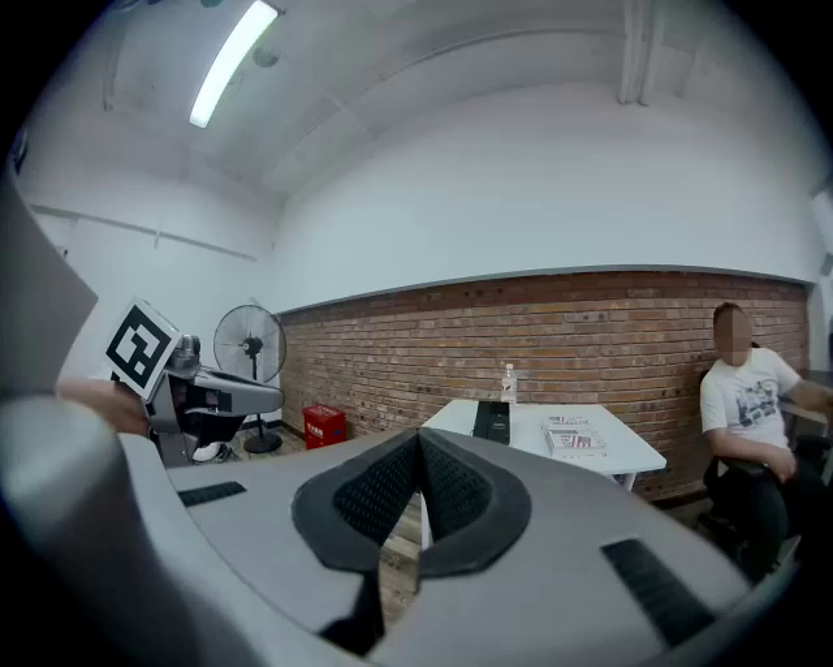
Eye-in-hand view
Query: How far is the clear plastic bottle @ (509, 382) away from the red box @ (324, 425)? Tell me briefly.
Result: Around 1300 mm.
